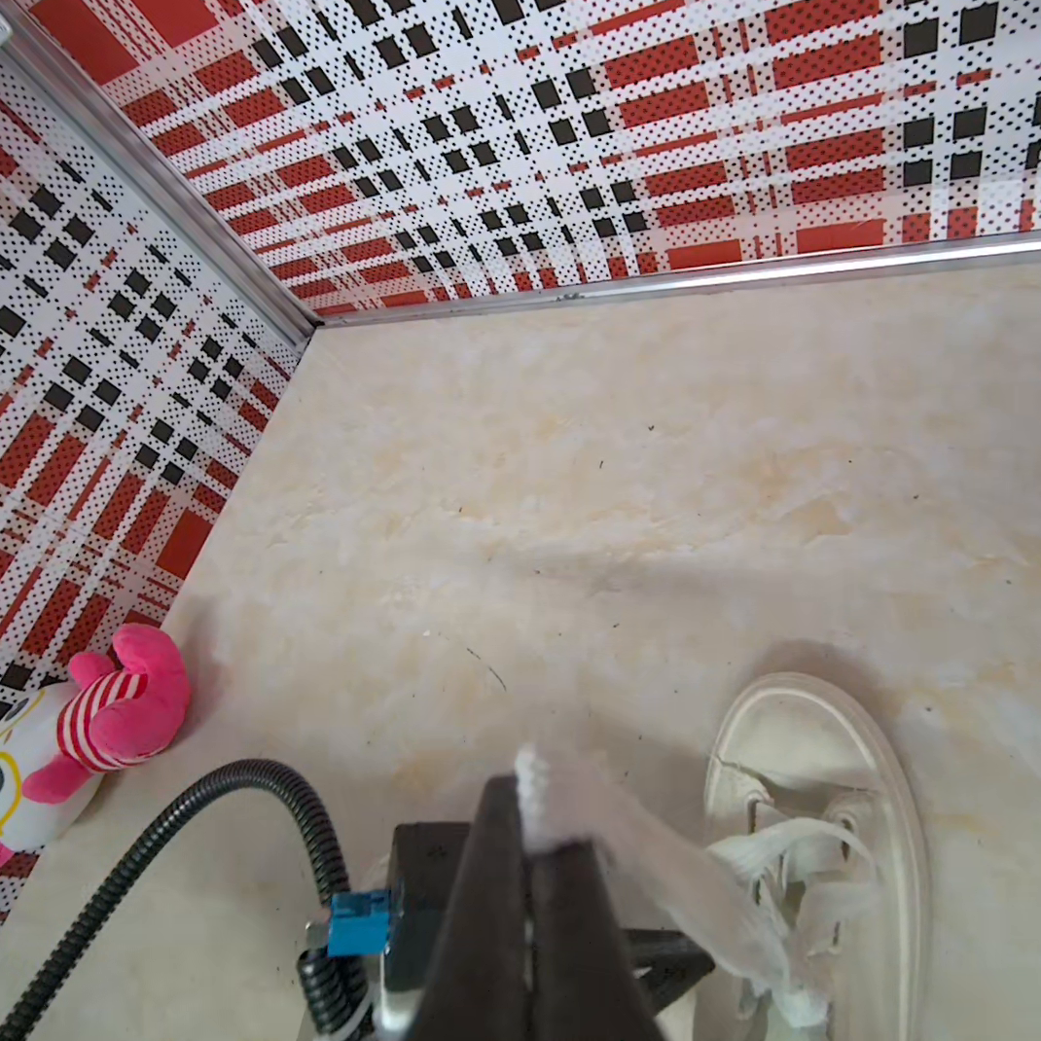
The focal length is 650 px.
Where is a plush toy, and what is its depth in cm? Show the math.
Pixel: (97, 723)
Edges: (26, 702), (96, 787)
Size in the image = √((96 - 26)² + (787 - 702)²) = 110 px
Actual size ≈ 9.1 cm
Depth = focal length · actual size / size in the image = 650 · 9.1 / 110 = 53.8 cm
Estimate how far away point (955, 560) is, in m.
0.38
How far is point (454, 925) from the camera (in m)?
0.07
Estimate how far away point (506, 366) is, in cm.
63.5
